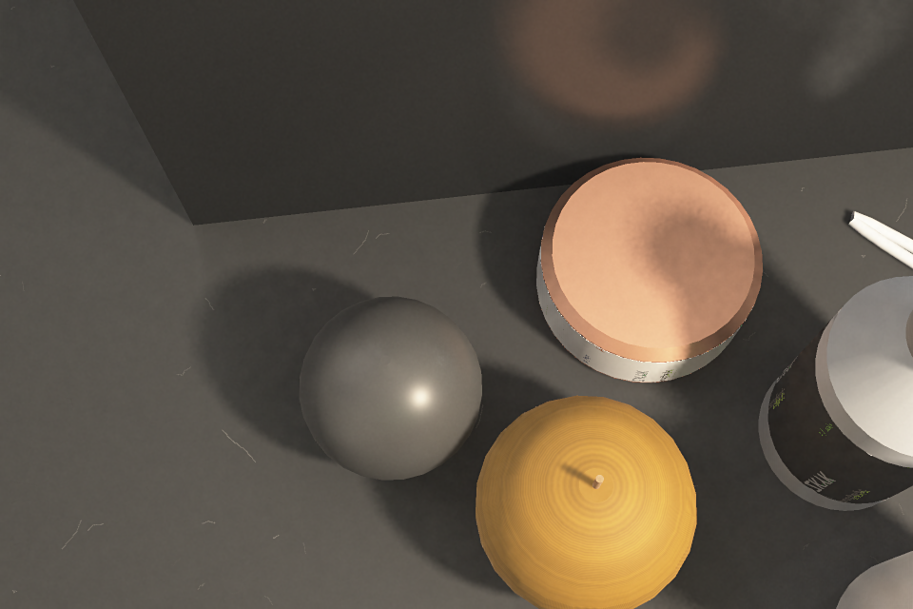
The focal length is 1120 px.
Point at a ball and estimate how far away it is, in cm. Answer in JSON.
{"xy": [390, 388], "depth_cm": 37.8}
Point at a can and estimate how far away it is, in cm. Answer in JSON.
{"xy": [648, 269], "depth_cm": 42.5}
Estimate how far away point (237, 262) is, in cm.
46.5
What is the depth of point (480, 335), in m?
0.453
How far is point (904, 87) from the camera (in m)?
0.432
